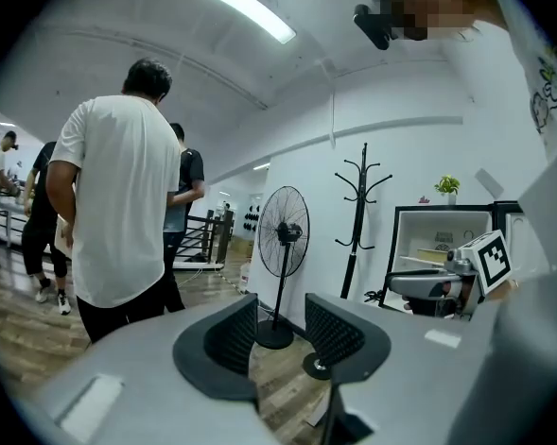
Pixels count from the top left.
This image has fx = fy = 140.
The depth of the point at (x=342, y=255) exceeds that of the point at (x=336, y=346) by 101.2 centimetres.
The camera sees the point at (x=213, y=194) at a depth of 391.7 centimetres.
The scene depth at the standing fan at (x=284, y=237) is 119.6 centimetres.
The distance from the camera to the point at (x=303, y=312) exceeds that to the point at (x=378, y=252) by 34.1 centimetres.
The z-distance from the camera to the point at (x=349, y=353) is 5.8 centimetres.
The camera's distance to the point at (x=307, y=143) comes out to 157.4 centimetres.
